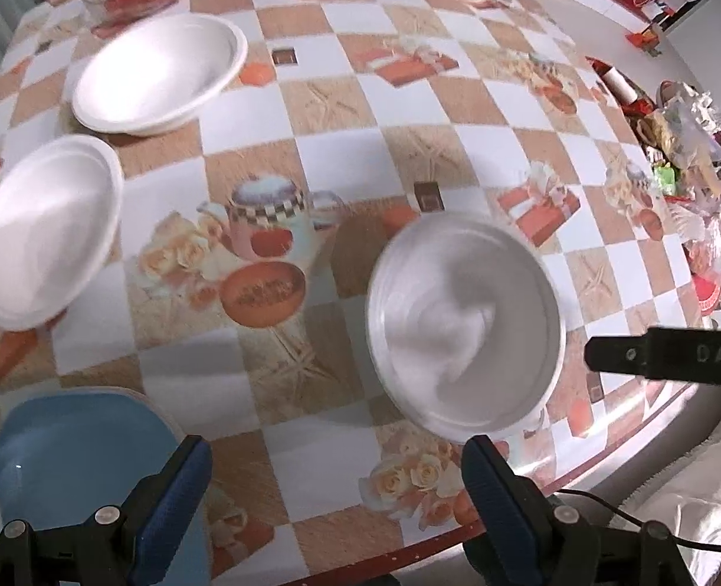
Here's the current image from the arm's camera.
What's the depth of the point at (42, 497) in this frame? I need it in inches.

5.5 in

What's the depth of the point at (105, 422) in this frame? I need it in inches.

6.1 in

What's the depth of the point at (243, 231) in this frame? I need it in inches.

8.7 in

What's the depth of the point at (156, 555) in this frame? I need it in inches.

2.2 in

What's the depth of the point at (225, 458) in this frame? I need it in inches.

7.4 in

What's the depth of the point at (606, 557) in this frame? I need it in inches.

2.0 in

